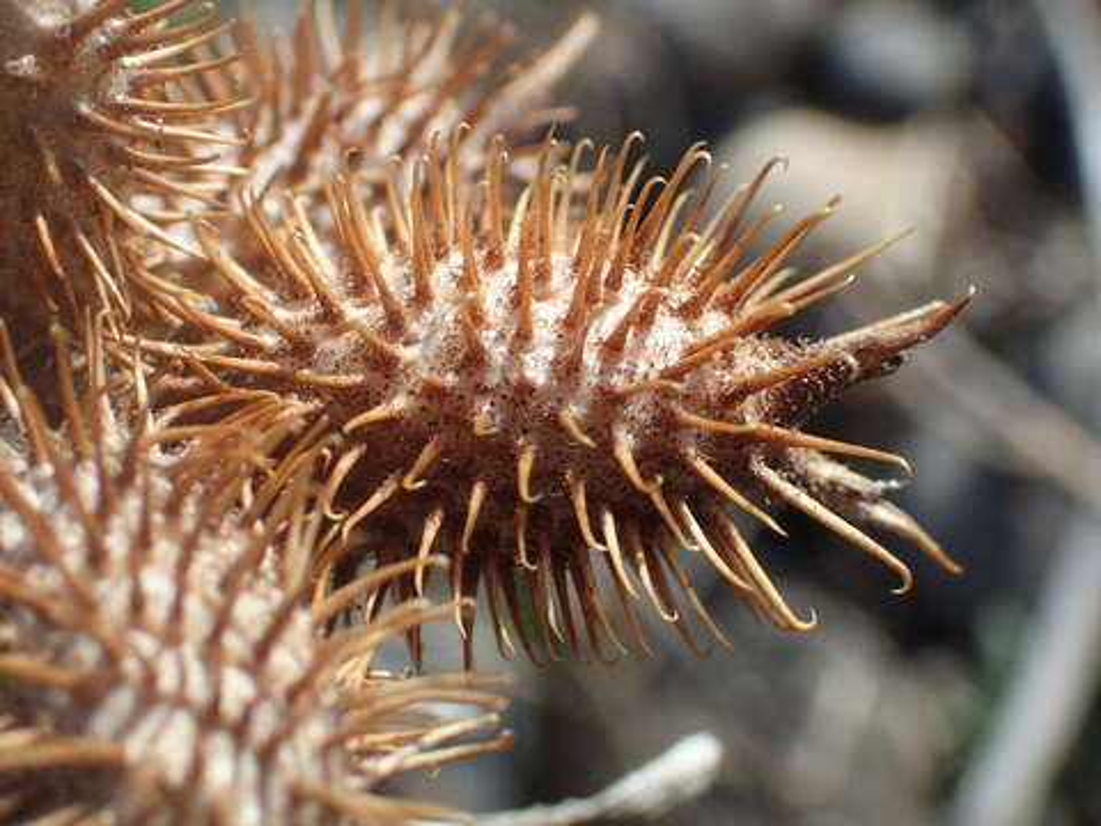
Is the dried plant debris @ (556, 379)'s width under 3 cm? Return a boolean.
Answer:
true
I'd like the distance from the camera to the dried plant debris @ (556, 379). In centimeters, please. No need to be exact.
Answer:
6 cm
